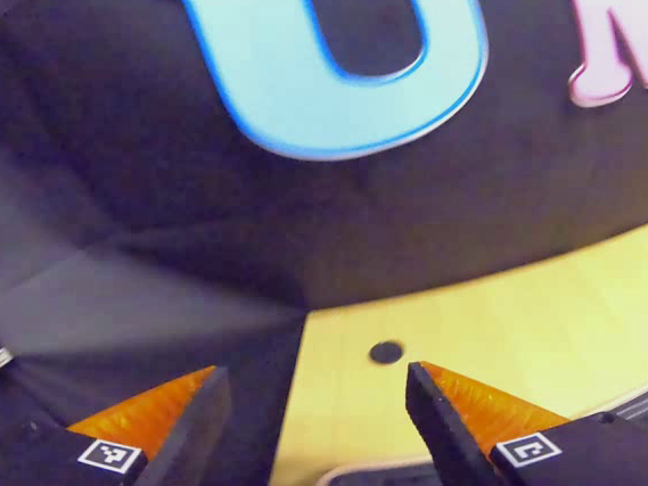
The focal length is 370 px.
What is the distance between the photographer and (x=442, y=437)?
0.097 meters

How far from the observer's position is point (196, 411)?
103 mm

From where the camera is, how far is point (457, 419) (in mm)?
98

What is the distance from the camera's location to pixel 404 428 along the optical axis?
0.356m

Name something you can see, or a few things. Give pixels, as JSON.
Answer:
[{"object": "yellow table", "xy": [554, 322]}]

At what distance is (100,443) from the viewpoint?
0.071m

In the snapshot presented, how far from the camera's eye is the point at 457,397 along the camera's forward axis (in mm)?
112

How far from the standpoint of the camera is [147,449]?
0.077m

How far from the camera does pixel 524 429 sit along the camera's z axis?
0.083 meters
